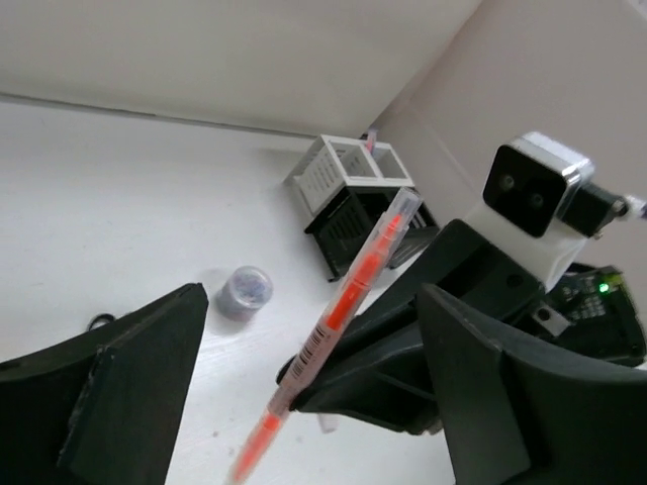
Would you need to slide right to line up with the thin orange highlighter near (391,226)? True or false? True.
